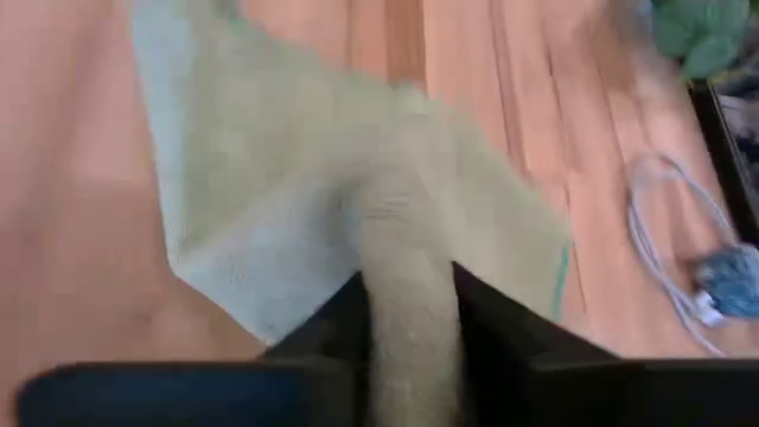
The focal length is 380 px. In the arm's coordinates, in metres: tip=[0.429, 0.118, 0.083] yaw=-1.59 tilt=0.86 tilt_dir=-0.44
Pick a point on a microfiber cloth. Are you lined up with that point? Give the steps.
Microfiber cloth: at (330, 178)
Going straight down, the gripper lands at: (322, 318)
Error right in the image ≈ -0.005 m, ignoring height (the point only appears right of the landing spot because of the viewpoint)
Error up in the image ≈ 0.065 m
Image right, in the arm's axes = (cos(yaw), sin(yaw)) = (cos(-1.59), sin(-1.59)) = (-0.019, -1.000)
Image up, in the arm's axes = (-sin(yaw), cos(yaw)) = (1.000, -0.019)
Move = error right × image right + error up × image up = -0.005 × (-0.019, -1.000) + 0.065 × (1.000, -0.019) = (0.065, 0.004) m
Goal = tip + move = (0.429, 0.118) + (0.065, 0.004) = (0.494, 0.122) m
Length of the move = √(0.065² + 0.004²) = 0.065 m
Lined up (within 0.02 m)? 0.065 ≥ 0.02, so no
